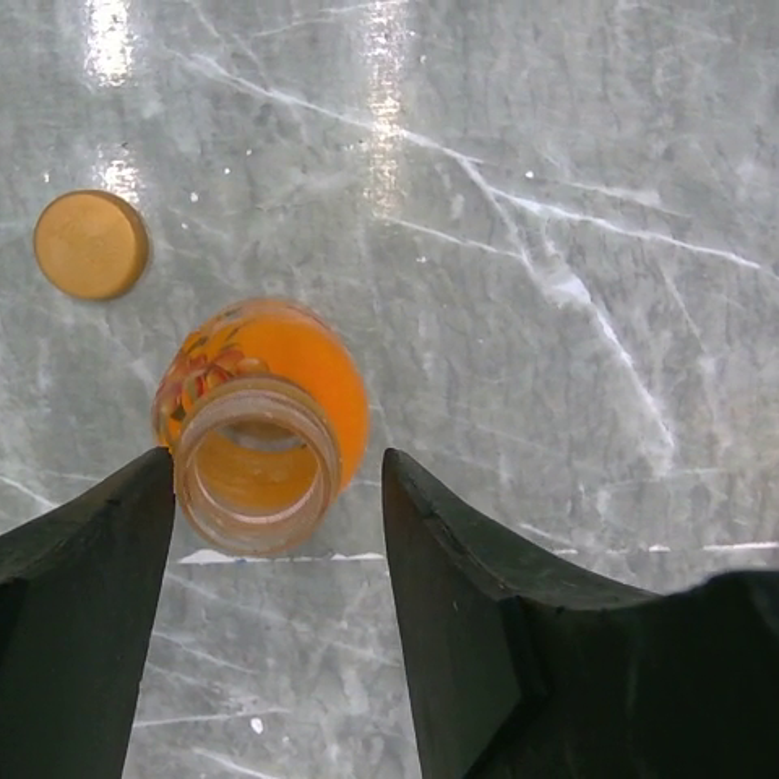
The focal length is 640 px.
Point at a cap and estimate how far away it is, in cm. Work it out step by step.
Pixel: (91, 244)
Opposite edges: (33, 245), (150, 245)
Apparent size = 150 - 33 = 117 px
True size ≈ 4.2 cm
Depth = focal length · true size / apparent size = 640 · 4.2 / 117 = 23.0 cm
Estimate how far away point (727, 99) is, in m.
0.23
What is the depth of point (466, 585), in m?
0.07
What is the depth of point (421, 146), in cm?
23.6
